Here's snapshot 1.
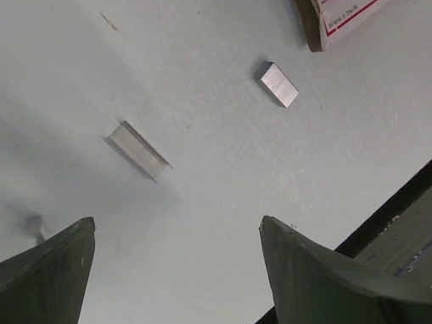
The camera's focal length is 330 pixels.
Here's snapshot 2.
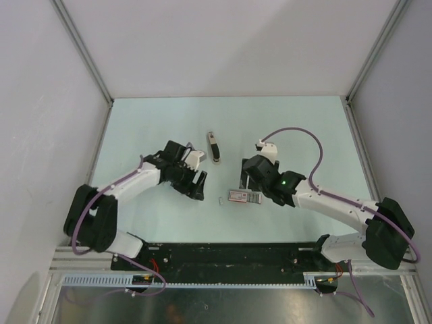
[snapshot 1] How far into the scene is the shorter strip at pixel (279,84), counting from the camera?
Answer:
~0.18 meters.
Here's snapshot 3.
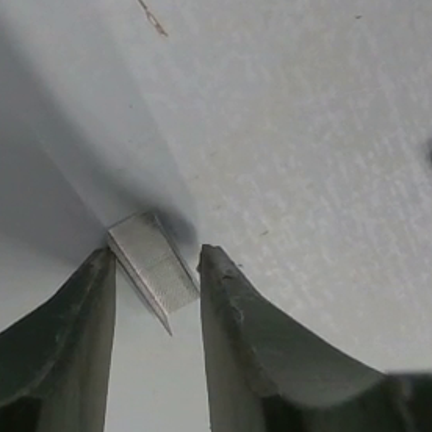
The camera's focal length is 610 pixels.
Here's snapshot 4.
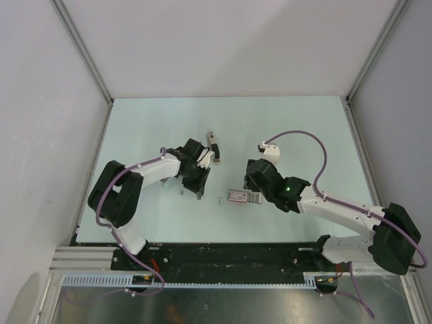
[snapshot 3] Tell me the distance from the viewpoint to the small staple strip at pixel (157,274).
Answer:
~0.14 meters.
